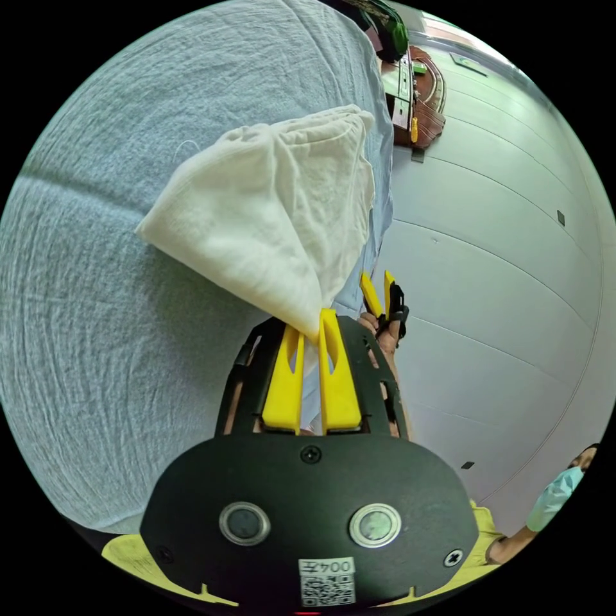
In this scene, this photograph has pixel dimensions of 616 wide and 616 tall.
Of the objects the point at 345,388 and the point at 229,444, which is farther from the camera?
the point at 345,388

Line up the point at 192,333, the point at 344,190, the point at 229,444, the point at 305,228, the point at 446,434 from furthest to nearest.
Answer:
the point at 446,434
the point at 344,190
the point at 305,228
the point at 192,333
the point at 229,444

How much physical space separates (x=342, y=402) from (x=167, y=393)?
0.154 metres

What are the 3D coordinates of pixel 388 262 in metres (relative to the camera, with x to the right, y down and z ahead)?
(0.617, -0.407, 1.313)

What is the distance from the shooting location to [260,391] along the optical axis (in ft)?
0.234

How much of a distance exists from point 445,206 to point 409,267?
23.92 inches

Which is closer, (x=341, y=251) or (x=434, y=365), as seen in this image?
(x=341, y=251)

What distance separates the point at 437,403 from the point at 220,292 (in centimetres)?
187.1

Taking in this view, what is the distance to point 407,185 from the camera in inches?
44.37

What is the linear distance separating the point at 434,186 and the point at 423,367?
1500mm

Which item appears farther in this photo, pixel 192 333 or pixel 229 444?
pixel 192 333

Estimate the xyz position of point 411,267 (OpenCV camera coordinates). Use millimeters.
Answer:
(782, -364, 1241)

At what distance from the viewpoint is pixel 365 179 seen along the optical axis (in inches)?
12.78

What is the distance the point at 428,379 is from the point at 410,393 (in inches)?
8.18

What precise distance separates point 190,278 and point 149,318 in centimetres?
4.3

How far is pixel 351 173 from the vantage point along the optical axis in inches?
9.34

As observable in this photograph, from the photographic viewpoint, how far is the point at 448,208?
1018 millimetres

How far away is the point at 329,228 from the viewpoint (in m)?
0.243

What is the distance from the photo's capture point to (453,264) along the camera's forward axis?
1.086 m

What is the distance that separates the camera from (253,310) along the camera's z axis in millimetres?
201

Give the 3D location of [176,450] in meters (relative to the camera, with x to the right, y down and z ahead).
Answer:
(-0.151, 0.154, 0.135)

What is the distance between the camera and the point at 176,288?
10.9 centimetres

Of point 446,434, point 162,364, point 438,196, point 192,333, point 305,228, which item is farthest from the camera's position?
point 446,434
